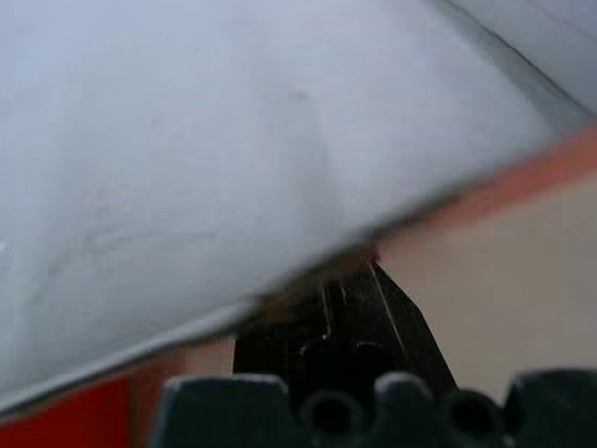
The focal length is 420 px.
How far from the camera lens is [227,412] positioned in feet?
0.180

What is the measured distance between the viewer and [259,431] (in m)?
0.053

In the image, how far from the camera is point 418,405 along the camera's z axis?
0.056 m

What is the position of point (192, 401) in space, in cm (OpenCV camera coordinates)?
(-1.4, 2.3, 5.6)

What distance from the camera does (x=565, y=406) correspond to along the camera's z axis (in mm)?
55

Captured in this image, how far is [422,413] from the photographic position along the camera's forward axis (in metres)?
0.055

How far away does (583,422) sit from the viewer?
5.3cm

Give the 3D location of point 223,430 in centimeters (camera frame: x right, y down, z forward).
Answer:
(-0.9, 2.6, 5.3)

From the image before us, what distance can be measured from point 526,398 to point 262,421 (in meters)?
0.035

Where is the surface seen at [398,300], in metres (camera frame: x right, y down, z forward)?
(0.018, 0.014, 0.076)

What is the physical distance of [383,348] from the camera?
0.067m

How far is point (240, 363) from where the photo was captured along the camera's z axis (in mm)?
70

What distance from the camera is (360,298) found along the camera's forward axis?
7.4cm
